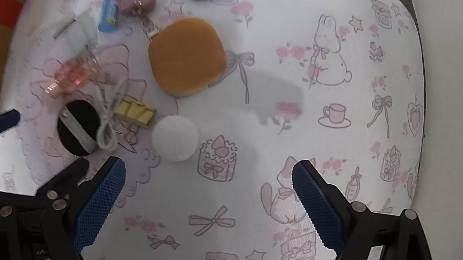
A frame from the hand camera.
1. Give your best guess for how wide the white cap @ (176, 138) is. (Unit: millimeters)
37 millimeters or so.
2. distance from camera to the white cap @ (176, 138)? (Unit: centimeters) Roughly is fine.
Maybe 16 centimeters.
